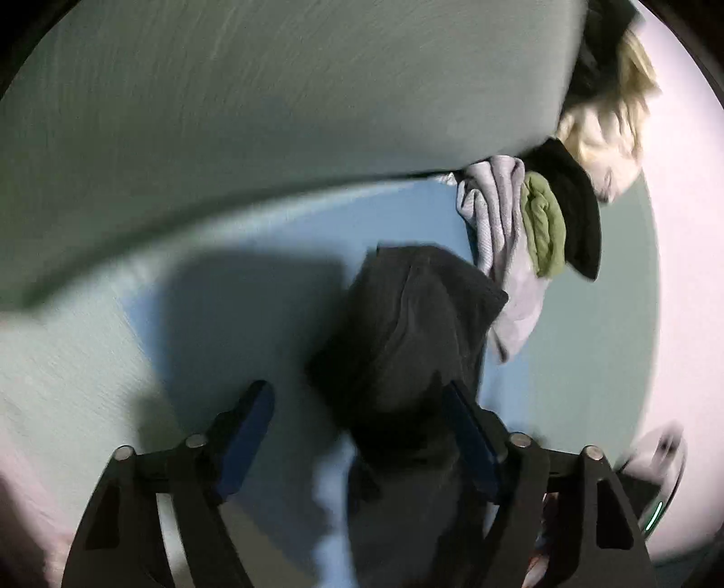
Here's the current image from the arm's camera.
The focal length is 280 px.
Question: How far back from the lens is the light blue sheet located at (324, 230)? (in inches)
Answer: about 6.8 in

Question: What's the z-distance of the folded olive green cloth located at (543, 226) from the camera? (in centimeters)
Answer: about 30.9 cm

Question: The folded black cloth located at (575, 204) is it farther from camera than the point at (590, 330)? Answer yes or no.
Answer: no

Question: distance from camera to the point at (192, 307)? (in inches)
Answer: about 4.3 in

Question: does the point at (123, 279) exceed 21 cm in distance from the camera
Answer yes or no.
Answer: no

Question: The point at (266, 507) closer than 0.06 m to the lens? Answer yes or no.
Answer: no

